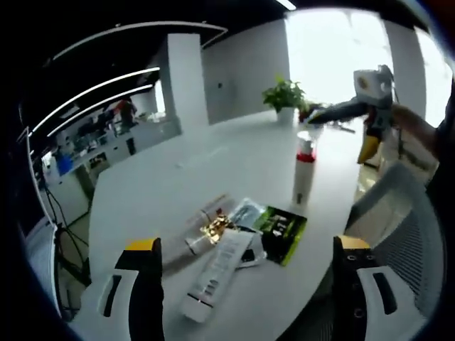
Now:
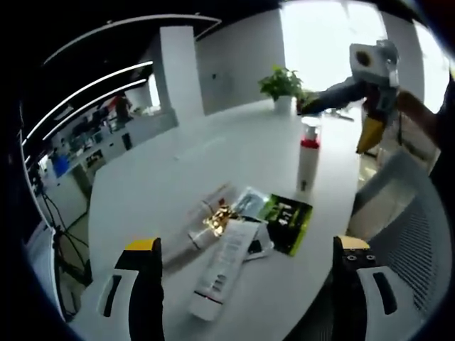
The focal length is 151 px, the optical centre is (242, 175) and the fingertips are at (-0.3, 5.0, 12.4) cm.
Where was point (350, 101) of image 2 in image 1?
[351, 116]
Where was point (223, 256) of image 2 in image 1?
[217, 263]
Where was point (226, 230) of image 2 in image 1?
[222, 238]
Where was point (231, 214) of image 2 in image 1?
[227, 223]
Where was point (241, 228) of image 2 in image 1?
[236, 237]
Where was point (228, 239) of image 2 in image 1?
[223, 247]
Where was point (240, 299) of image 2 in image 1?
[232, 303]
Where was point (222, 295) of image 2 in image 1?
[214, 299]
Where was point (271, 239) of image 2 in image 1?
[264, 249]
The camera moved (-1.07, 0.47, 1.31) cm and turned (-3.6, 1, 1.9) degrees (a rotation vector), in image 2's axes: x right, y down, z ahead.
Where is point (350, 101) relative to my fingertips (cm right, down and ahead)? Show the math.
Same point in image 1: (351, 116)
Lens distortion: too large to triangulate
Depth ≈ 16.7 cm
Right of the camera ≈ 16.6 cm
Down from the camera ≈ -11.4 cm
Offset = (right, down, depth) - fingertips = (16.6, -11.4, 16.7) - (-0.3, 5.0, 12.4) = (16.9, -16.4, 4.3) cm
Would closing now pinch that exact spot? no
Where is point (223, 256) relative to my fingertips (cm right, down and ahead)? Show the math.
Same point in image 1: (217, 263)
Lens distortion: too large to triangulate
Depth ≈ 20.2 cm
Right of the camera ≈ -2.8 cm
Down from the camera ≈ 12.2 cm
Offset = (right, down, depth) - fingertips = (-2.8, 12.2, 20.2) - (-0.3, 5.0, 12.4) = (-2.5, 7.2, 7.8) cm
Would closing now pinch that exact spot? no
